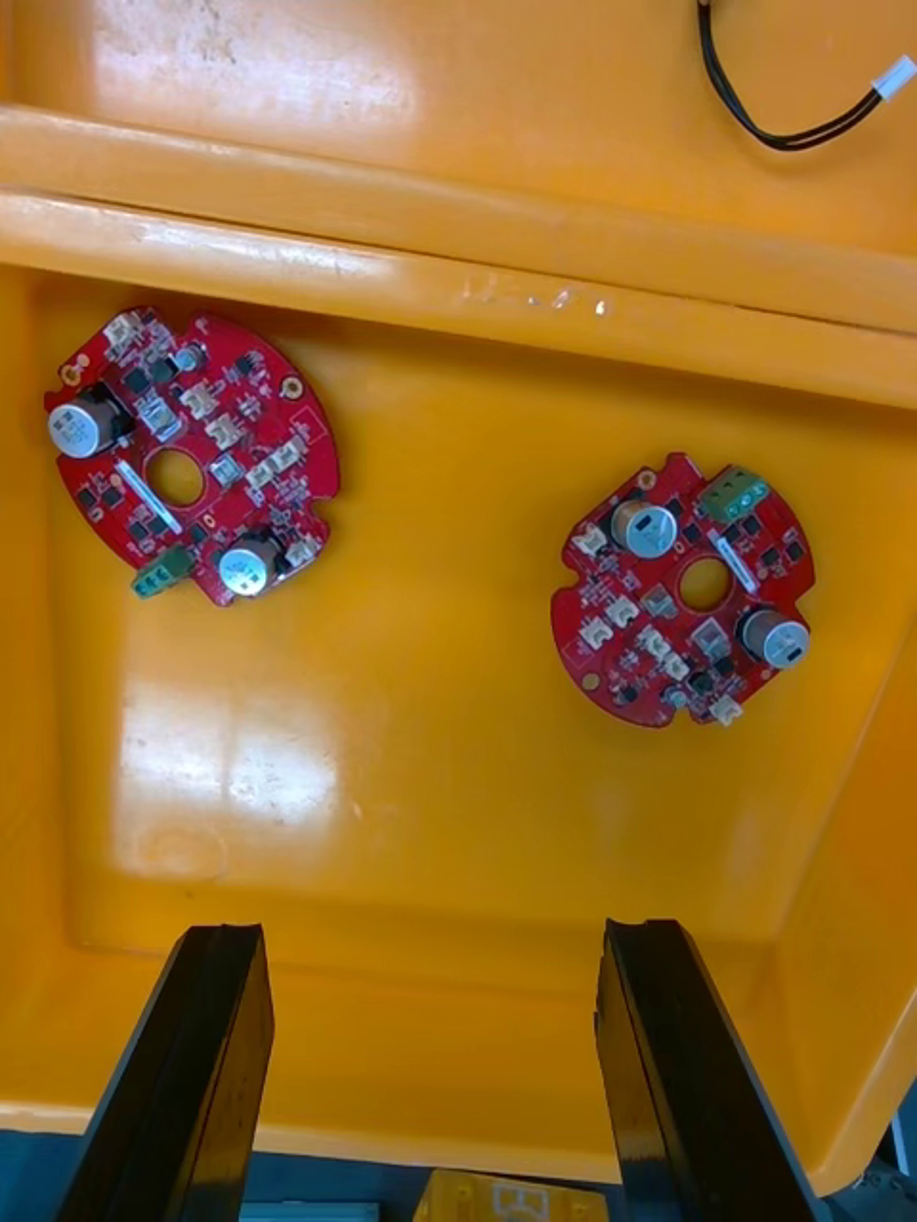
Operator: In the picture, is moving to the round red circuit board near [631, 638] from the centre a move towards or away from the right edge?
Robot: towards
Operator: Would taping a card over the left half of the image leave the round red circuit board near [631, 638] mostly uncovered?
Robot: yes
